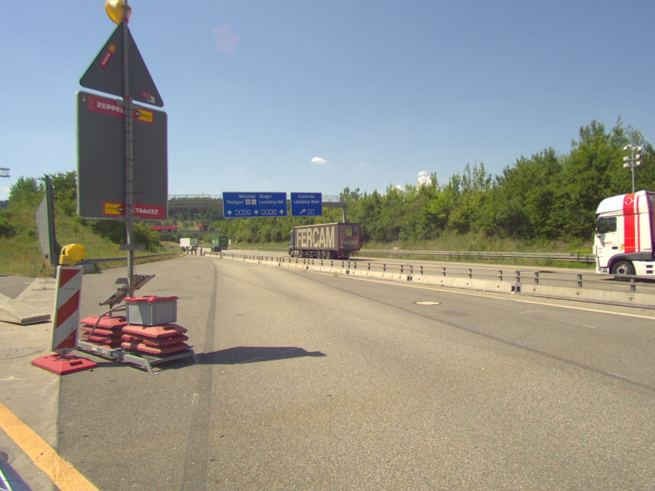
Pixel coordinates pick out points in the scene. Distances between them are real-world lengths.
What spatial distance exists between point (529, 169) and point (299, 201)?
3404 centimetres

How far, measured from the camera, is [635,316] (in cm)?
904

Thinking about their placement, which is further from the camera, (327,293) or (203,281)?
(203,281)

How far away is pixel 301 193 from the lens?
65.6 meters

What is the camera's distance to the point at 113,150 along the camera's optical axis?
238 inches

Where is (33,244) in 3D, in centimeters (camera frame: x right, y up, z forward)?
(-3384, 17, 5145)

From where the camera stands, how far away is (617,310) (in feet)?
32.9

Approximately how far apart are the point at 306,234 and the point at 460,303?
142 ft

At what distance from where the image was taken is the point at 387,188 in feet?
225

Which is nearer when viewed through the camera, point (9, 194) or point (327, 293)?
point (327, 293)

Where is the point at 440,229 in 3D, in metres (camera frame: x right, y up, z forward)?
(13.93, 1.88, 53.35)

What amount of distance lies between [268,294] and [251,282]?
5035 mm

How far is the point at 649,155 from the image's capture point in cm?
3163

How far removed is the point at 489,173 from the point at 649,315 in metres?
45.7

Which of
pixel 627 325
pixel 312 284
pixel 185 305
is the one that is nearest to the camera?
pixel 627 325

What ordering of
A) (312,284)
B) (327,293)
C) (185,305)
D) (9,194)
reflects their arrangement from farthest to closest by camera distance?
(9,194) → (312,284) → (327,293) → (185,305)

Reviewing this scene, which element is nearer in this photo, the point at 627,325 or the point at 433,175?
the point at 627,325

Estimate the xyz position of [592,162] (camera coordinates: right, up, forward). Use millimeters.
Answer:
(21994, 6696, 35703)

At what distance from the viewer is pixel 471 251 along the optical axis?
40033 millimetres

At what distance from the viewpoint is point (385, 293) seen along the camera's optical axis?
14.5 m

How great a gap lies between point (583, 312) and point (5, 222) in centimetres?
6127

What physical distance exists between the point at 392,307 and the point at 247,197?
53858mm

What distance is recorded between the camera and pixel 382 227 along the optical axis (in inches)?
2496
